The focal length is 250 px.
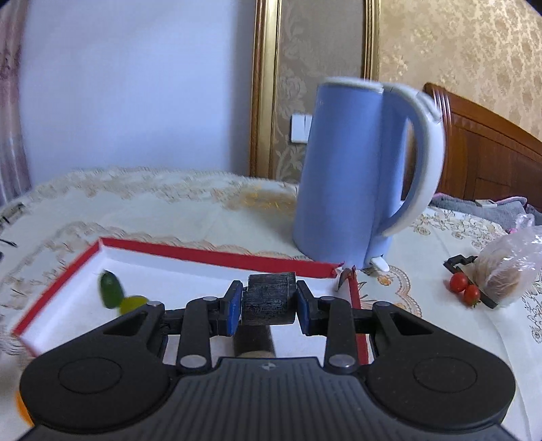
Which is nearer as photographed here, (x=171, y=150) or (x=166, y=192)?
(x=166, y=192)

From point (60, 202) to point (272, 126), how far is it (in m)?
0.656

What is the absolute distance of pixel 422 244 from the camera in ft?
1.215

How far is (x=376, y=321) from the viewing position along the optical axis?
0.080 metres

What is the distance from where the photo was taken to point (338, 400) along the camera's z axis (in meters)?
0.043

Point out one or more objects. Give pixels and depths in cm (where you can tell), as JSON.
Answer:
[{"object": "tray", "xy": [217, 256], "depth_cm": 27.7}, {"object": "plastic bag", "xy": [508, 268]}]

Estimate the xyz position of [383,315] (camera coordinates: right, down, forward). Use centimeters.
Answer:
(4.0, 3.1, 7.8)

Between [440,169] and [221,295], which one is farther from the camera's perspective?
[221,295]

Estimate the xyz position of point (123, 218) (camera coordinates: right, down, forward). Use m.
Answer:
(-0.260, -0.014, 0.402)

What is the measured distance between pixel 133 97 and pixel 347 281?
3.185 ft

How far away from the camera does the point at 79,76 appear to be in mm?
701

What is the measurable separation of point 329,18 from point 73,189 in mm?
919

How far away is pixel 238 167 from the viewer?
92.5cm

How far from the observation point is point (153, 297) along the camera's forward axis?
0.250m

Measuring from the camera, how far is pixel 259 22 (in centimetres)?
59.3

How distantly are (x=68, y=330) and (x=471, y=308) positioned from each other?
0.479m

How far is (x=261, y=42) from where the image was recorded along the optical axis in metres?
0.625

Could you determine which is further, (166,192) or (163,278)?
(166,192)
